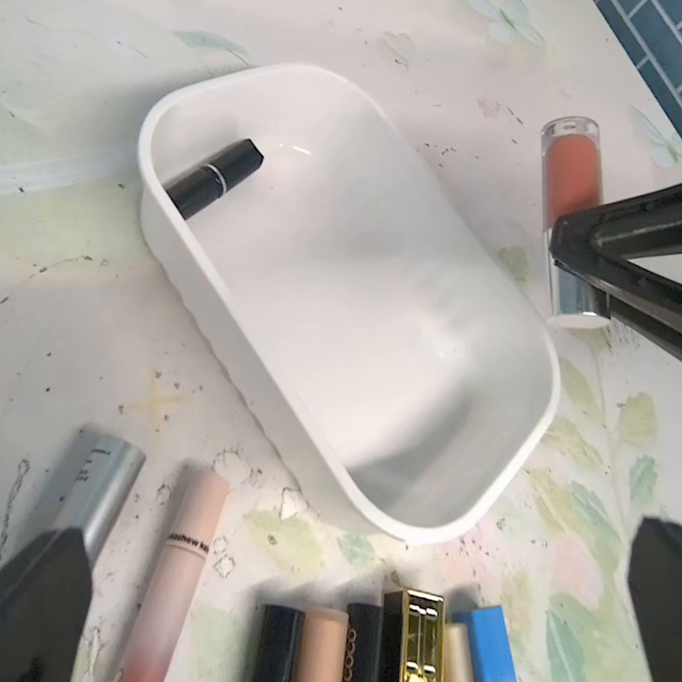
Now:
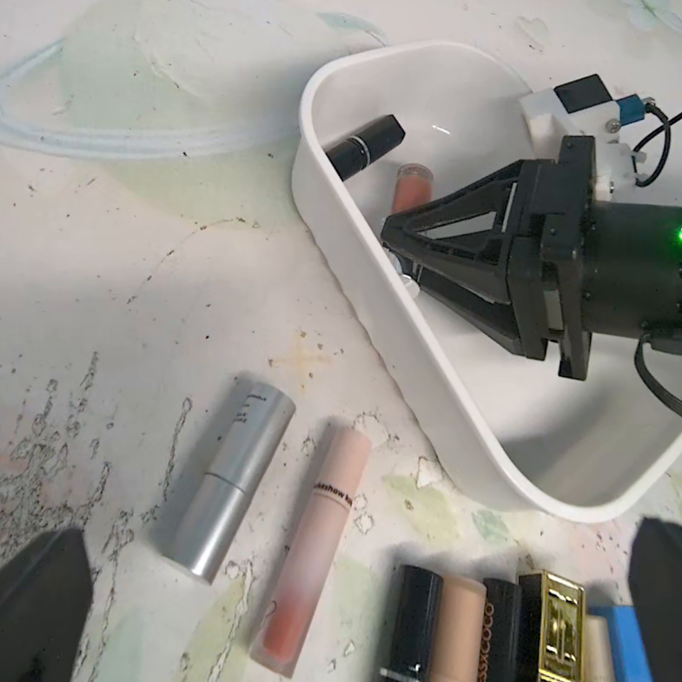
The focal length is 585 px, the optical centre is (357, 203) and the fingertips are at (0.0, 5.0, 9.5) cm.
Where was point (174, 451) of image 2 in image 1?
[7, 520]
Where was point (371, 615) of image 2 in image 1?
[232, 662]
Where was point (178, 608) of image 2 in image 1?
out of view
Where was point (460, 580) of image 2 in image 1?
[322, 612]
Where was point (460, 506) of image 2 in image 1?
[325, 533]
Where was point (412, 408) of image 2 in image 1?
[272, 441]
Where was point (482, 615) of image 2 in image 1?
[344, 643]
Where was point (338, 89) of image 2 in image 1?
[185, 117]
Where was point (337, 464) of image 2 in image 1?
[191, 510]
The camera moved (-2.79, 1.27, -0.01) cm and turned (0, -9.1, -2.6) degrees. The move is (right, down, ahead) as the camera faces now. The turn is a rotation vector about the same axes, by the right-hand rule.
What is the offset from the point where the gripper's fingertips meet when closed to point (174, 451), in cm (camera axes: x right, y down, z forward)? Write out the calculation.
Same point in image 1: (7, 520)
Lens distortion: small
With the camera's turn undone = (7, 520) rotated by (0, 9.1, 2.6) degrees = (111, 483)
Parallax in x = 111 − 174 = -63 px
Pixels from centre = 111 − 357 = -246 px
Depth = (focal length × move right − pixels from centre × move ahead) / parallax = (585 × (-2.79) − (-246) × (-0.01)) / (-63) = (-1632.15 − 2.46) / (-63) = -1634.61 / (-63) = 25.9 cm
Right of the camera ≈ -8.1 cm
Down from the camera ≈ 10.2 cm
Offset = (right, down, depth) − fingertips = (-8.1, 10.2, 25.9) − (0.0, 5.0, 9.5) = (-8.1, 5.2, 16.4) cm
Is that point where the fingertips would close? no
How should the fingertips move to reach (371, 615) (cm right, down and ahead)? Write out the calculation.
Same point in image 1: (232, 662)
Lens distortion: small
With the camera's turn undone = (232, 662) rotated by (0, 9.1, 2.6) degrees = (307, 647)
Parallax in x = 307 − 371 = -64 px
Pixels from centre = 307 − 357 = -50 px
Depth = (focal length × move right − pixels from centre × move ahead) / parallax = (585 × (-2.79) − (-50) × (-0.01)) / (-64) = (-1632.15 − 0.5) / (-64) = -1632.65 / (-64) = 25.5 cm
Right of the camera ≈ 0.6 cm
Down from the camera ≈ 16.7 cm
Offset = (right, down, depth) − fingertips = (0.6, 16.7, 25.5) − (0.0, 5.0, 9.5) = (0.6, 11.7, 16.0) cm
Is that point where the fingertips would close? no
